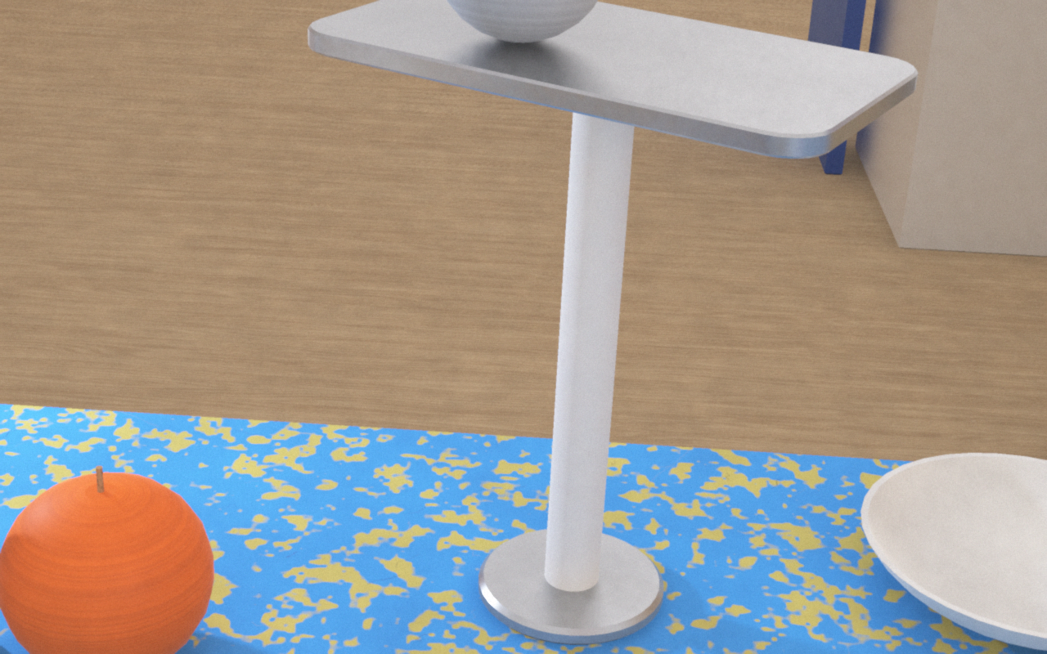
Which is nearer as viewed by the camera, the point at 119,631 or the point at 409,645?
the point at 119,631

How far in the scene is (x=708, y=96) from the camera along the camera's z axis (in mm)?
522

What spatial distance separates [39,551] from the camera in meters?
0.57

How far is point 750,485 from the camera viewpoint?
0.76 m

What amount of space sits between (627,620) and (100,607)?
20.7 cm

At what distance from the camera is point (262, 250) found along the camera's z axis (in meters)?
2.83

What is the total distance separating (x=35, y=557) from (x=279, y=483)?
0.591ft

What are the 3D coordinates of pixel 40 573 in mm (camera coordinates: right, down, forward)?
(-172, 88, 569)

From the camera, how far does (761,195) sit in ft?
10.50

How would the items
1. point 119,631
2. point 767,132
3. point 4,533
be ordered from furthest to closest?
point 4,533
point 119,631
point 767,132

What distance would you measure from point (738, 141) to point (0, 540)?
38.0cm

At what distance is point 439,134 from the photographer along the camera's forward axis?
3.45 meters

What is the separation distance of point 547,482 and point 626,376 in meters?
1.70

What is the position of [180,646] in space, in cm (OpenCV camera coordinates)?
(-12.9, 12.0, 60.0)

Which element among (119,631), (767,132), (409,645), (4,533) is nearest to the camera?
(767,132)

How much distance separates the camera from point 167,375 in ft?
7.81

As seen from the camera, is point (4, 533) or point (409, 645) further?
point (4, 533)

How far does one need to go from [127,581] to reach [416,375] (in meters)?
1.85

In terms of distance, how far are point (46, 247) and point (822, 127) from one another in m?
2.48

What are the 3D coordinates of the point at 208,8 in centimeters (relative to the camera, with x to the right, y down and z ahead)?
(-85.3, -86.2, 432.4)

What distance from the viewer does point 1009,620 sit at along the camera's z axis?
66.2 centimetres

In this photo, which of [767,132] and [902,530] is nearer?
[767,132]

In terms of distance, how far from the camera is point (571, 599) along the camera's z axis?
654 millimetres
